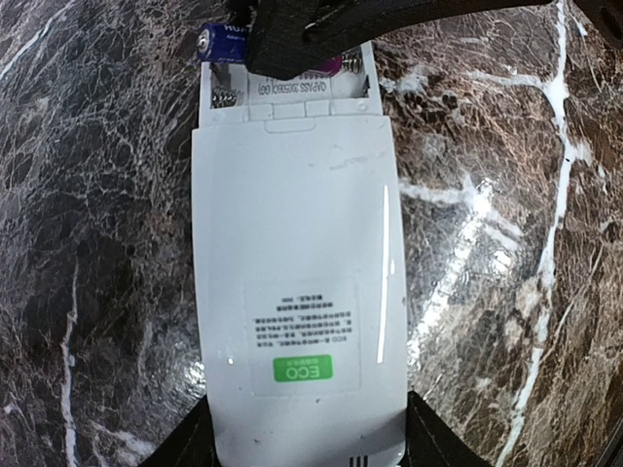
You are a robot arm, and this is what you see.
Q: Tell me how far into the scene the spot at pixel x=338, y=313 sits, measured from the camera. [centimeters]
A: It's roughly 8.0 cm from the lens.
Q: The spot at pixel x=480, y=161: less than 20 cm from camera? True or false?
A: true
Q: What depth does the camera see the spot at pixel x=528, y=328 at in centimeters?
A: The depth is 9.6 cm.
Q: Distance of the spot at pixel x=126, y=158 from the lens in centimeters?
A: About 10.2 cm.
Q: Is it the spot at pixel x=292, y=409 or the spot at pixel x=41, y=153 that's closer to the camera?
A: Pretty sure it's the spot at pixel x=292, y=409.
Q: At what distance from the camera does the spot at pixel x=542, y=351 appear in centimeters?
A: About 9.5 cm.
